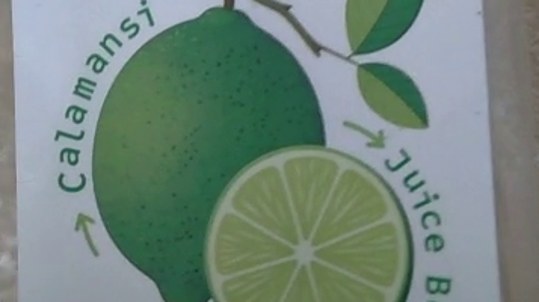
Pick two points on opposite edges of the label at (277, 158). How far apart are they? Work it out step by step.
Actual size ≈ 5.2 cm
Edges: (17, 163), (490, 155)
Size in pixels = √((490 − 17)² + (163 − 155)²) = 473 px
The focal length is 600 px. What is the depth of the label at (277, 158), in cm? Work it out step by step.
Distance = focal length × actual size / size in pixels = 600 × 5.2 / 473 = 6.6 cm
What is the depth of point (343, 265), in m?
0.06
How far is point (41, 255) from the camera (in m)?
0.07
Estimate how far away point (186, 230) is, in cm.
6.4
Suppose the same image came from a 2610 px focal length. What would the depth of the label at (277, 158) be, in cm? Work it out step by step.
Distance = focal length × actual size / size in pixels = 2610 × 5.2 / 473 = 28.7 cm
